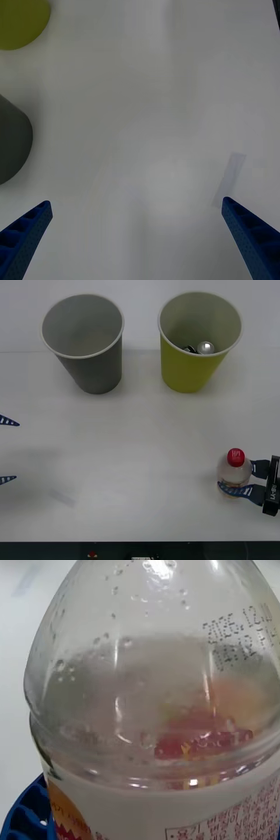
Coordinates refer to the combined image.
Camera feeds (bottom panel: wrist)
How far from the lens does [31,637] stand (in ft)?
1.257

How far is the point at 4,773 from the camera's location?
0.920 ft

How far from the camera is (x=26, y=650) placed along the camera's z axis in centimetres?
36.9

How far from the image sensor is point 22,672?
0.350 meters

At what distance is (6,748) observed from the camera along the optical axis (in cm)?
29.4

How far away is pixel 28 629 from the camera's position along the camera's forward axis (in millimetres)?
393

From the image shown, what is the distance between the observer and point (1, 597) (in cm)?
44.7
